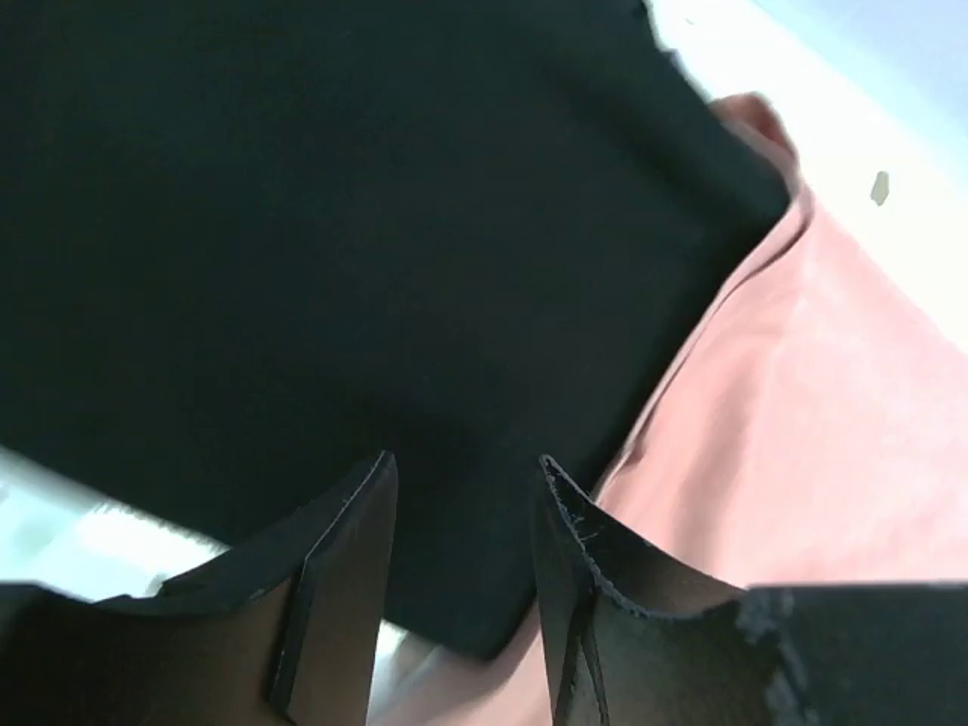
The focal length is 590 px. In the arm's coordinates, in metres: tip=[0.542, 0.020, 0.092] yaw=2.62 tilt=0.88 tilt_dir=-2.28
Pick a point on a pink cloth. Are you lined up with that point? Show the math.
Pink cloth: at (794, 452)
Spot straight below the gripper: (432, 443)
Offset right in the image ≈ 0.164 m
Offset up in the image ≈ -0.009 m
Image right, in the arm's axes = (cos(yaw), sin(yaw)) = (cos(2.62), sin(2.62)) = (-0.867, 0.498)
Image up, in the arm's axes = (-sin(yaw), cos(yaw)) = (-0.498, -0.867)
Move = offset right × image right + offset up × image up = 0.164 × (-0.867, 0.498) + (-0.009) × (-0.498, -0.867) = (-0.138, 0.089) m
New position = tip + move = (0.542, 0.020) + (-0.138, 0.089) = (0.404, 0.109) m
Distance to move = √((-0.138)² + 0.089²) = 0.164 m
Lined up (within 0.02 m)? 0.164 ≥ 0.02, so no
